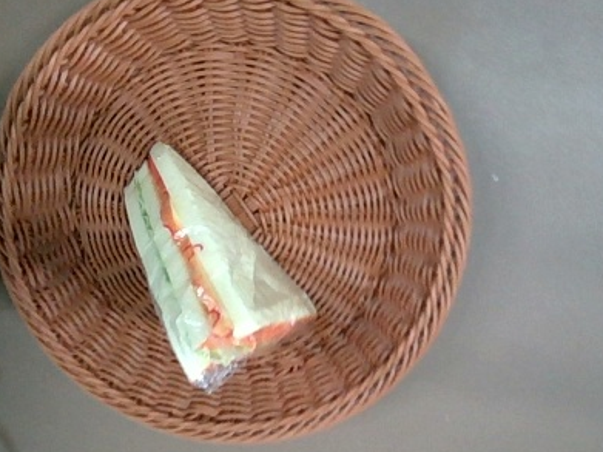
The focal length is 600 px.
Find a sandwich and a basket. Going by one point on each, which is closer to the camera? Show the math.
Sandwich: pixel (208, 272), depth ≈ 32.4 cm
Basket: pixel (64, 104), depth ≈ 36.8 cm
Comparison: 32.4 < 36.8
Closer: sandwich
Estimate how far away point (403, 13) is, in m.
0.363
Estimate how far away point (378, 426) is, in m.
0.458
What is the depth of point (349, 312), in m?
0.417
